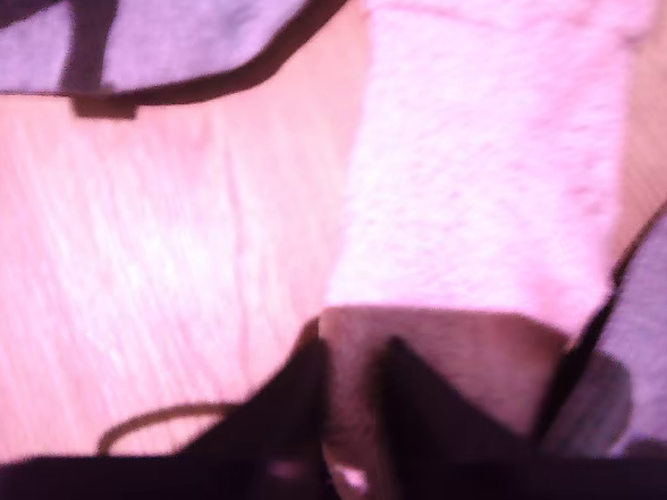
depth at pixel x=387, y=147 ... 15.7cm
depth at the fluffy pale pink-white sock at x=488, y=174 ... 15.8cm
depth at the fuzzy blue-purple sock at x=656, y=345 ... 16.4cm
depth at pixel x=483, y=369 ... 15.3cm
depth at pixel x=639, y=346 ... 16.3cm
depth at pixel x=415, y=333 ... 14.9cm
